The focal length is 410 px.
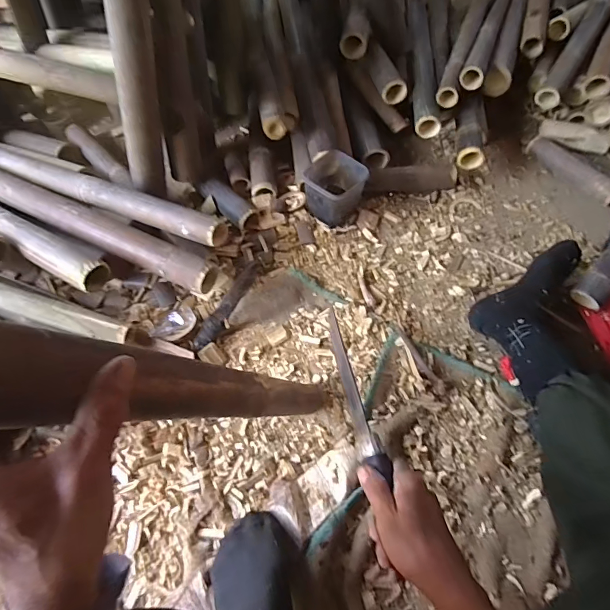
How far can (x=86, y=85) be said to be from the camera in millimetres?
777

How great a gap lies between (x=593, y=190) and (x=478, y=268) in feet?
1.086

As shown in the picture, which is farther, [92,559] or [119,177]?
[119,177]

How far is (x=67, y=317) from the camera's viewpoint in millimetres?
727

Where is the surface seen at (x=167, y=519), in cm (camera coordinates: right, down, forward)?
(-20.9, 32.3, 64.3)

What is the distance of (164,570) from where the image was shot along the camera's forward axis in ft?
2.014

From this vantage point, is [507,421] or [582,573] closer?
[582,573]

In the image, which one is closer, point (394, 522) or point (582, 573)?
point (394, 522)

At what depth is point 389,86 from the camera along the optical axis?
0.963 m

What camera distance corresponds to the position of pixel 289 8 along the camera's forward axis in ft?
3.985

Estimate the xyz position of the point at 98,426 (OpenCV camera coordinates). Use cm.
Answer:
(-11.5, 6.6, 23.1)

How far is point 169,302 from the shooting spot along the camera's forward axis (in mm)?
829

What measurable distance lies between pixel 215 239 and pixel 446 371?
0.493 meters

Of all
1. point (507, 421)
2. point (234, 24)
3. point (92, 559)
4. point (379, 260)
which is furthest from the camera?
point (234, 24)

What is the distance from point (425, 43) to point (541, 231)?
627 mm

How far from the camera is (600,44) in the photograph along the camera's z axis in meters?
0.983

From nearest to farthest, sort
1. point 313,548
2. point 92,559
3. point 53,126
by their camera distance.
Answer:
point 92,559 → point 313,548 → point 53,126

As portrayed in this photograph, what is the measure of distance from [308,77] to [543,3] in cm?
70.6

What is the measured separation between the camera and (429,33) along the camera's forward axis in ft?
3.684

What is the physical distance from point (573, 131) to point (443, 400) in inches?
29.05

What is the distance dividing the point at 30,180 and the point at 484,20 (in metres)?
1.194

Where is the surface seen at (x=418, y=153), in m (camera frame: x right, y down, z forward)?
(0.288, -0.387, 1.012)

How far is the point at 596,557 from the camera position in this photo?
0.487m
